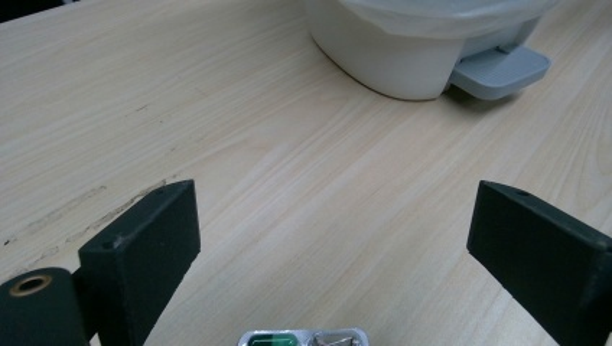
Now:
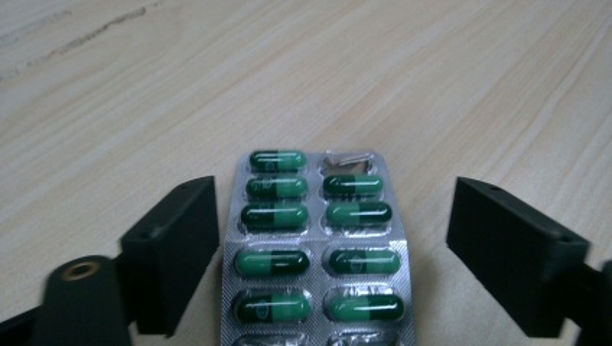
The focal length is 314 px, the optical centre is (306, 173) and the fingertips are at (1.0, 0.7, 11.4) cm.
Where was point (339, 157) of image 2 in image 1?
[327, 339]
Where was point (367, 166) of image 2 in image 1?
[351, 344]
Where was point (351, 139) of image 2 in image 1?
[338, 312]
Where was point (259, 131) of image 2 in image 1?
[257, 307]
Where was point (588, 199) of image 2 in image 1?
out of view
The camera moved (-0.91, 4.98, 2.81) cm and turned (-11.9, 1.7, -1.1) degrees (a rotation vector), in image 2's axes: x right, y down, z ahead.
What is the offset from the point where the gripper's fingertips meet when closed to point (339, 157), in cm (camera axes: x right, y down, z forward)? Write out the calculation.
Match in image 1: (327, 339)
Lens distortion: small
Corrected for the turn = (327, 339) rotated by (11.9, -1.7, 1.1) degrees = (314, 263)
Shift in y = 263 - 157 = 106 px
Pixels from centre = 263 - 173 = 90 px
Depth = (focal length × move down - pixels from centre × move ahead) / shift = (314 × 4.98 - 90 × 2.81) / 106 = (1563.72 - 252.9) / 106 = 1310.82 / 106 = 12.4 cm
Right of the camera = (x - centre x) × depth / focal length = (339 - 306) × 12.4 / 314 = 1.3 cm
Down from the camera = (y - centre y) × depth / focal length = (157 - 173) × 12.4 / 314 = -0.6 cm
From the fingertips = (right, down, depth) - fingertips = (1.3, -0.6, 12.4) - (1.0, 0.7, 11.4) = (0.3, -1.3, 1.0) cm
Would the fingertips close on that exact spot? maybe
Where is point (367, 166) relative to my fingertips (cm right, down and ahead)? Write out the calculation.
Match in image 1: (351, 344)
Lens distortion: small
Corrected for the turn = (351, 344) rotated by (11.9, -1.7, 1.1) degrees = (336, 267)
Shift in y = 267 - 166 = 101 px
Pixels from centre = 267 - 173 = 94 px
Depth = (focal length × move down - pixels from centre × move ahead) / shift = (314 × 4.98 - 94 × 2.81) / 101 = (1563.72 - 264.14) / 101 = 1299.58 / 101 = 12.9 cm
Right of the camera = (x - centre x) × depth / focal length = (367 - 306) × 12.9 / 314 = 2.5 cm
Down from the camera = (y - centre y) × depth / focal length = (166 - 173) × 12.9 / 314 = -0.3 cm
From the fingertips = (right, down, depth) - fingertips = (2.5, -0.3, 12.9) - (1.0, 0.7, 11.4) = (1.5, -1.0, 1.5) cm
Would the fingertips close on that exact spot? no
